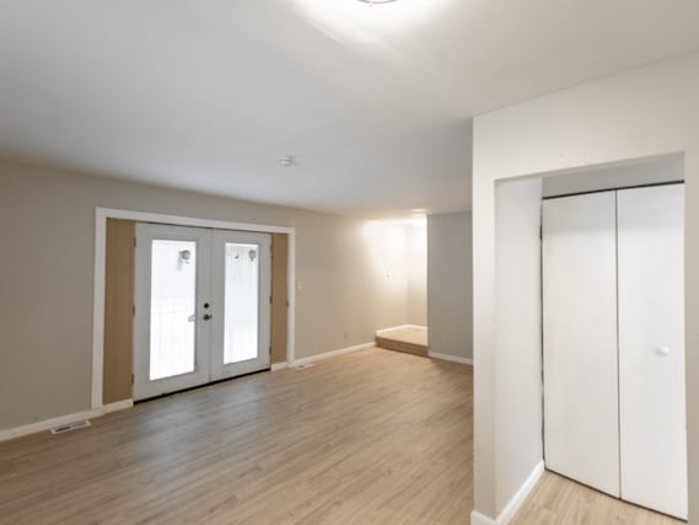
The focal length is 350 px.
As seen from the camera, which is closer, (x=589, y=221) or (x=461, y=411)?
(x=589, y=221)

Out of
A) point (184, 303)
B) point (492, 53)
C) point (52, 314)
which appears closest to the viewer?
point (492, 53)

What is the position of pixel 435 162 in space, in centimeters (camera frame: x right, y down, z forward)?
(77, -90, 319)

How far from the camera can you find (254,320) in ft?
17.0

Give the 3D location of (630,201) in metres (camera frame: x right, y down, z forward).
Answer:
(1.85, -0.40, 2.35)

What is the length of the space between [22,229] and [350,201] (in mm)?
3525

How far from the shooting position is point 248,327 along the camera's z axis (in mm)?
5105

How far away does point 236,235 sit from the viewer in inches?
193

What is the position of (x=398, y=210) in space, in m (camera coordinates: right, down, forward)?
(0.80, -0.84, 5.78)

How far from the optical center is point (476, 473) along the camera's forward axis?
7.03 feet

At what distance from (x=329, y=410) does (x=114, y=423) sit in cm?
216

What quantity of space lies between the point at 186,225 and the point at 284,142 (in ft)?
7.76

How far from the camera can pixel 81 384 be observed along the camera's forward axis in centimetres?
353

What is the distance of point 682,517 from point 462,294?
153 inches

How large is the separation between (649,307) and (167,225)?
15.2 ft

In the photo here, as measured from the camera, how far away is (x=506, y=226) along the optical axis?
222 cm

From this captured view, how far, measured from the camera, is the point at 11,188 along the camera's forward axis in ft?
10.4

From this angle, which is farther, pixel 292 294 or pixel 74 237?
pixel 292 294

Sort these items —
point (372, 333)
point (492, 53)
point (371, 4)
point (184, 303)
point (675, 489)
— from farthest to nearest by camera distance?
point (372, 333) → point (184, 303) → point (675, 489) → point (492, 53) → point (371, 4)

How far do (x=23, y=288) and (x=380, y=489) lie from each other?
141 inches

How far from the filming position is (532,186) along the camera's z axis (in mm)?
2575

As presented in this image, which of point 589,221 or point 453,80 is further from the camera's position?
point 589,221

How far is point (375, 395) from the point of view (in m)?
4.35
